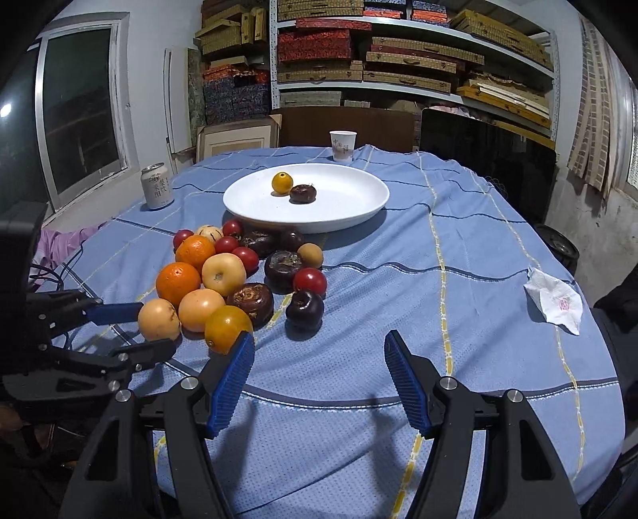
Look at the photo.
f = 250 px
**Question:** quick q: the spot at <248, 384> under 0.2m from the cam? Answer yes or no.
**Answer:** yes

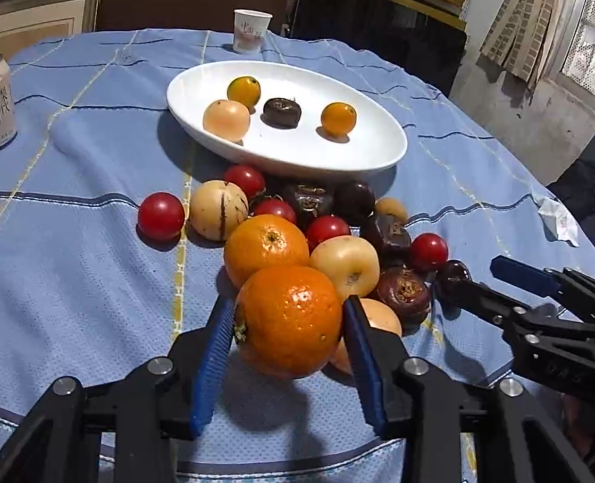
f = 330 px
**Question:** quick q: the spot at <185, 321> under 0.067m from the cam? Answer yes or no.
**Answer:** no

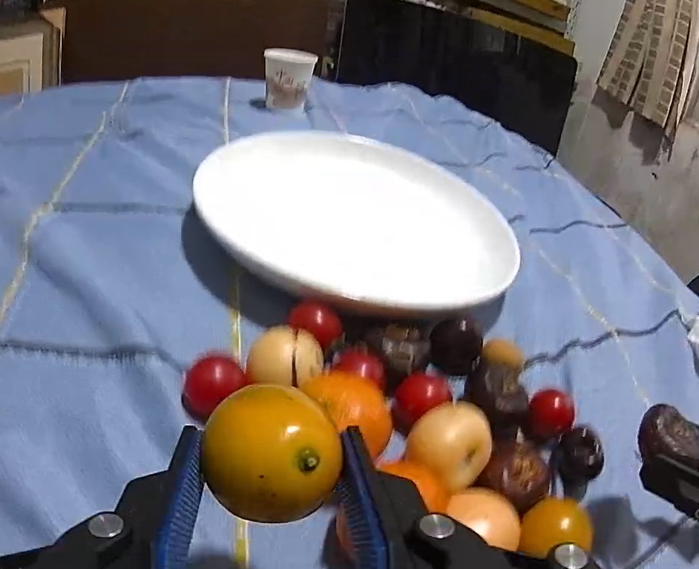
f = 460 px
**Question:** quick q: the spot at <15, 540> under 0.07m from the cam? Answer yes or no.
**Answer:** no

